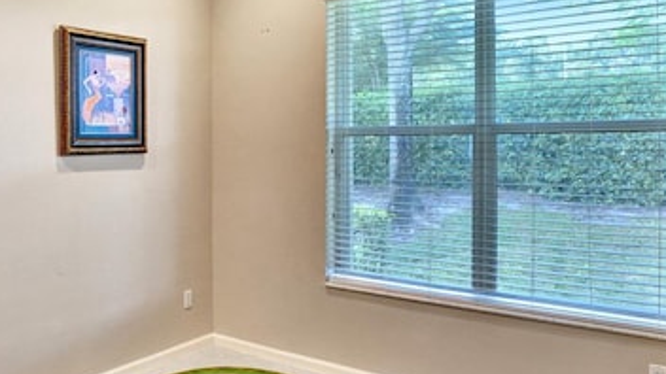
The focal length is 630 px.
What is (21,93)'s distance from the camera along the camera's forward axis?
9.54 feet

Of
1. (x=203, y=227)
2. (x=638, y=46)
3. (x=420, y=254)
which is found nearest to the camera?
(x=638, y=46)

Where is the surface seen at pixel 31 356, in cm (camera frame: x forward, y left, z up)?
(304, 151, -85)

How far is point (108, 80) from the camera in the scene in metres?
3.34

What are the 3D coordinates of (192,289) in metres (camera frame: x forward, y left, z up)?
(4.04, 0.92, -0.67)

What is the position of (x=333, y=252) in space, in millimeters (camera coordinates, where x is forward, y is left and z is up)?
(3742, 7, -377)

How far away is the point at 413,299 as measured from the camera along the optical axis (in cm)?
346

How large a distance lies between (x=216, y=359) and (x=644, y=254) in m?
2.40

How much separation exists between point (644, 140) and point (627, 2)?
1.95 ft

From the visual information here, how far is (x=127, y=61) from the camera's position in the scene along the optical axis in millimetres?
3458

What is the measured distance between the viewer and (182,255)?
3957 mm

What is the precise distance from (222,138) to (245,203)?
1.48ft

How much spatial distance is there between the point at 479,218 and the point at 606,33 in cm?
102

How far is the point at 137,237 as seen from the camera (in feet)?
11.8

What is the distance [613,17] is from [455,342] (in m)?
1.71

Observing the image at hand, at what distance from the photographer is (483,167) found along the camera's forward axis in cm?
323

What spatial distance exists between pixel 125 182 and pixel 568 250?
231 cm

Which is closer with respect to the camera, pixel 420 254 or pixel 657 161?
pixel 657 161

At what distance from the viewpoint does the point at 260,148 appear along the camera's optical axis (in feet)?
12.9

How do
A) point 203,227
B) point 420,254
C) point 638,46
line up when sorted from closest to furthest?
1. point 638,46
2. point 420,254
3. point 203,227

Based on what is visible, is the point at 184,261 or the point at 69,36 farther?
the point at 184,261

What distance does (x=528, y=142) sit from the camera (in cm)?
311

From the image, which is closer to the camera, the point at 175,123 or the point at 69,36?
the point at 69,36
